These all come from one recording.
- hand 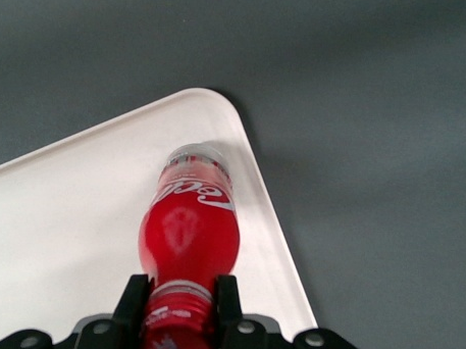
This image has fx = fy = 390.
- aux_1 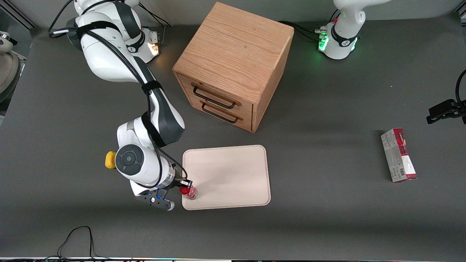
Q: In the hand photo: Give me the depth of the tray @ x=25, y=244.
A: 32.2 cm
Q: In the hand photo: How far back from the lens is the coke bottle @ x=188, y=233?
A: 16.5 cm
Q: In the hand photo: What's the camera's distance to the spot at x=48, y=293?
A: 33.0 cm
